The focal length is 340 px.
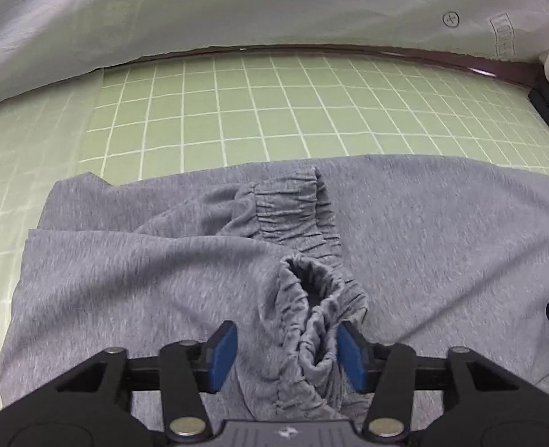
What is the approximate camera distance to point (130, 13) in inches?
12.32

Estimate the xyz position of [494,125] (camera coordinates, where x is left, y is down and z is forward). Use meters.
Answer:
(-0.314, -0.150, 0.399)

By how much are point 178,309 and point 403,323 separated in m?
0.146

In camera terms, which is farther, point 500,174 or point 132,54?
point 132,54

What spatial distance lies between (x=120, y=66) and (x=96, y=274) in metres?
0.338

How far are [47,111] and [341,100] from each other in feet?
1.188

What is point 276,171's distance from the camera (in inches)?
10.64

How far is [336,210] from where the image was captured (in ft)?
0.857

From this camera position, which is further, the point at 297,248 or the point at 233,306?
the point at 297,248

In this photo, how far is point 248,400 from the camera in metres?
0.152

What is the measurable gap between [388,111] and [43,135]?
1.315 ft

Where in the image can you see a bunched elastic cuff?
(313,327)

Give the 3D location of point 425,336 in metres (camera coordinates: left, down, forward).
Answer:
(-0.104, 0.076, 0.206)

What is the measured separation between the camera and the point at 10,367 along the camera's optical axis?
0.481 feet

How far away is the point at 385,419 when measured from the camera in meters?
0.059

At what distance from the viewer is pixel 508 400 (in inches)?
2.18

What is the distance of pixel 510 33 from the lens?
37.9cm

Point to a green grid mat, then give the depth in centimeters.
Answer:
[268,111], 34.4 centimeters

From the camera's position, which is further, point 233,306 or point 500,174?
point 500,174
